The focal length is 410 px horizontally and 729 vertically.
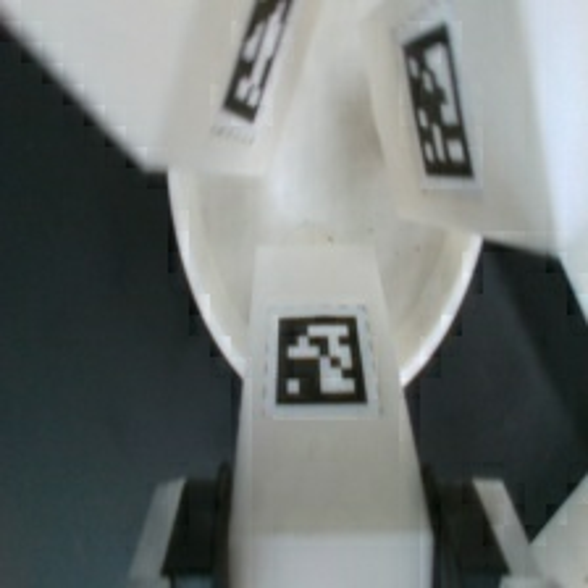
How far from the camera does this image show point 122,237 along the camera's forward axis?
165 millimetres

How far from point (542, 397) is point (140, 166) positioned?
0.168 m

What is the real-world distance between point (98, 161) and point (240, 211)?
5.6 centimetres

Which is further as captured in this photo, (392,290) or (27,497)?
(27,497)

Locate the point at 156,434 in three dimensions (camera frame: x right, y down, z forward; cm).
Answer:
(-6.0, 3.5, 17.6)

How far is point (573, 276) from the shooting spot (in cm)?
15.7

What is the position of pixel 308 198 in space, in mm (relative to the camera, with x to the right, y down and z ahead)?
(4, -20, 159)

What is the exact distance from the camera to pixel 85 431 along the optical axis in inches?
6.98

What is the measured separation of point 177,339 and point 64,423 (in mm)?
54

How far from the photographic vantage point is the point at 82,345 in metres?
0.172

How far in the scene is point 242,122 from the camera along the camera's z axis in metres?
0.100

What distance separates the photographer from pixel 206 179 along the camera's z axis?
0.151 meters

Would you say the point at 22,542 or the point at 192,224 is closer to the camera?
the point at 192,224

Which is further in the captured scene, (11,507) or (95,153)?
(11,507)

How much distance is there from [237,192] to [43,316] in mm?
87

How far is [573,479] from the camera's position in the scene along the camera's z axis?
6.80 inches

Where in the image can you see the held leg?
(321, 355)

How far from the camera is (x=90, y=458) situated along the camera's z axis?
0.179 metres
